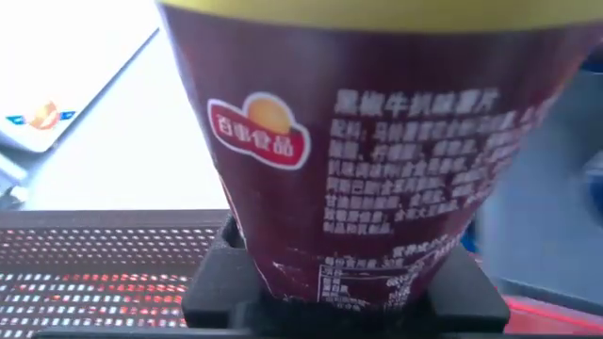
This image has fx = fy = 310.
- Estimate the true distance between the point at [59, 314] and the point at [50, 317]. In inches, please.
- 0.4 inches
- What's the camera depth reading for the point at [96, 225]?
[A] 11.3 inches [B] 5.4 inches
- [A] 11.3 inches
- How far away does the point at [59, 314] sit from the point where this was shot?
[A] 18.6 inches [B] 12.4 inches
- [B] 12.4 inches
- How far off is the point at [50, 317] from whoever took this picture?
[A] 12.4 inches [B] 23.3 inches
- [A] 12.4 inches
